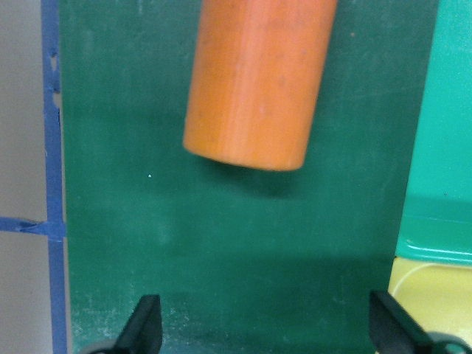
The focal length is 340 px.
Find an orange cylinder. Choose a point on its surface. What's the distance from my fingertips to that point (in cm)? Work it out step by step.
Where the fingertips would meet: at (263, 302), depth ≈ 16.0 cm
Orange cylinder: at (261, 51), depth ≈ 11.2 cm
Ahead = object depth - fingertip depth = 11.2 - 16.0 = -4.8 cm
Right of the fingertips ≈ -0.4 cm
Down from the fingertips ≈ -10.0 cm
Straight-line distance = √(ahead² + right² + down²) = √((-4.8)² + (-0.4)² + (-10.0)²) = 11.1 cm
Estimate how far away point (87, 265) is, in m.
0.155
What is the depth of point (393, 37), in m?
0.139
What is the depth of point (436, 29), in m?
0.199
